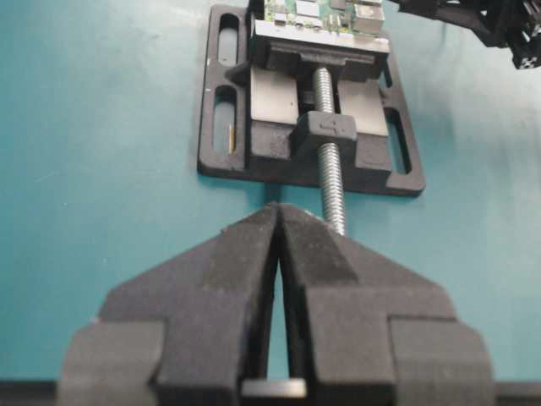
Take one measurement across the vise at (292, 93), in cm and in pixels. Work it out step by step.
True size: about 16.7 cm
Endpoints: (203, 86), (406, 104)
Apparent size = sqrt((406 - 203)^2 + (104 - 86)^2) = 204 px
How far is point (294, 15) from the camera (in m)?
0.405
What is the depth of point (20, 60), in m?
0.404
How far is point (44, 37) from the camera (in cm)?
42.5
